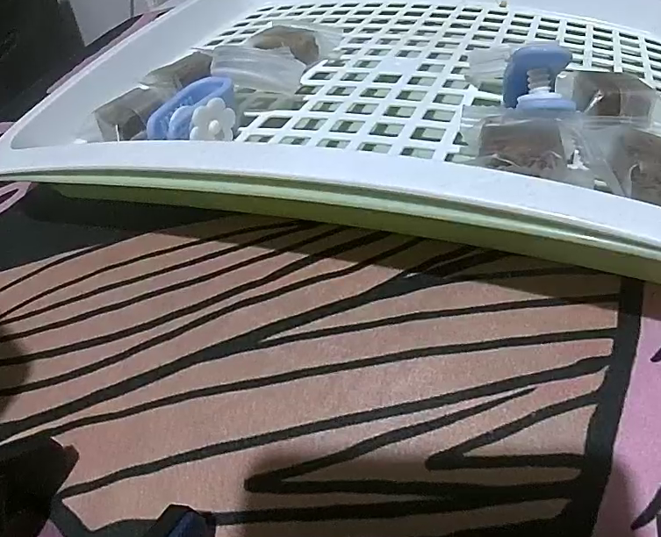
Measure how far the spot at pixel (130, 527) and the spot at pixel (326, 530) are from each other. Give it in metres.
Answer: 0.05m
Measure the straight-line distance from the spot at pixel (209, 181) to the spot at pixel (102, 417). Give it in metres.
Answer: 0.07m
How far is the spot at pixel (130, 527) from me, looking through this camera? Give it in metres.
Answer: 0.12m
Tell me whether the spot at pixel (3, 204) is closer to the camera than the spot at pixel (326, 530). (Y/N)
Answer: N
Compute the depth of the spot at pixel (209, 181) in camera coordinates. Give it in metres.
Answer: 0.15m
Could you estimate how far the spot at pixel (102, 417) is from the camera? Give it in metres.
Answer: 0.14m
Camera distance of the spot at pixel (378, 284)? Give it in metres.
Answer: 0.16m
